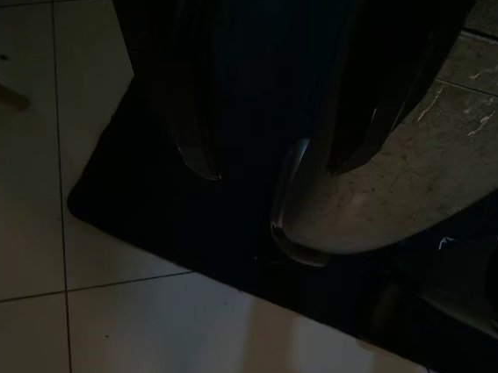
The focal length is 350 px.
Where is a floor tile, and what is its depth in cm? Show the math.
Pixel: (185, 345)
Edges: (72, 345), (370, 345)
Span in the image = 370 - 72 = 298 px
Actual span ≈ 49.4 cm
Distance = focal length · actual span / span in the image = 350 · 49.4 / 298 = 58.0 cm
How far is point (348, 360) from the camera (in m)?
0.56
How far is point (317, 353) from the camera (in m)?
0.56
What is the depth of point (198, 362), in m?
0.56
